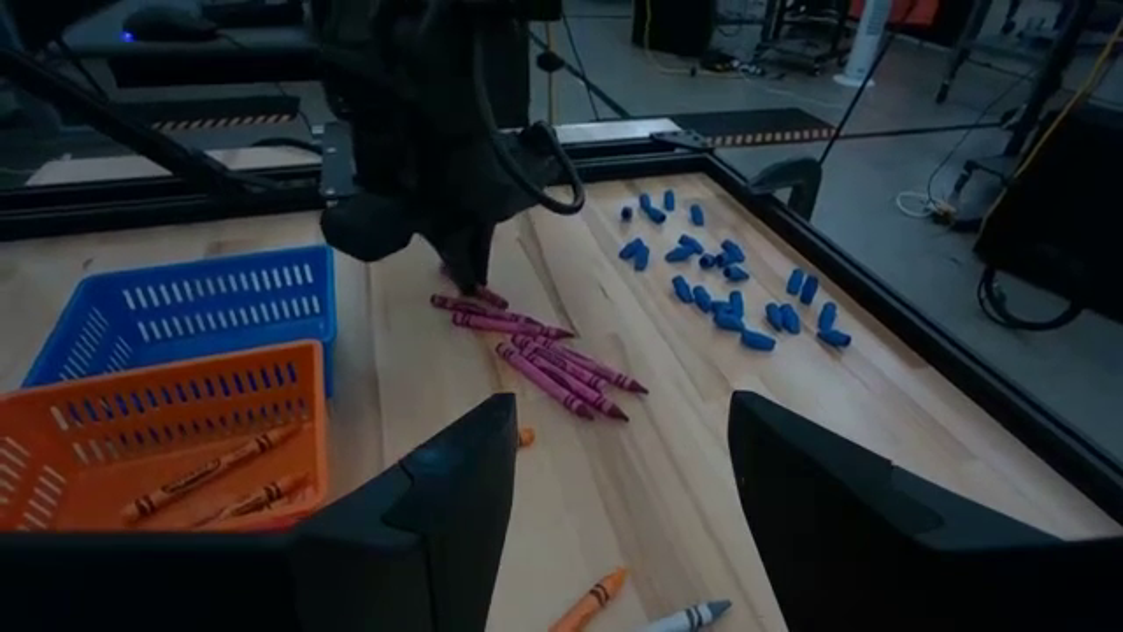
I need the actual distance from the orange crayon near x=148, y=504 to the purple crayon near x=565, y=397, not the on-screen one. It's about 0.234 meters.
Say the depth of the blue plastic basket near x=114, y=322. Approximately 0.373 meters.
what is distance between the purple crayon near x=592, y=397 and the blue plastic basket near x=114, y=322 About 0.320 meters.
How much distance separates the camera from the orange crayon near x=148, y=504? I'd estimate 0.290 meters.
